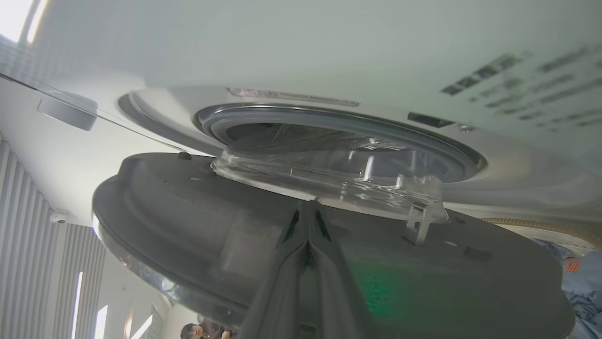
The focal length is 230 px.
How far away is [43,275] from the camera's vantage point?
1.880 metres
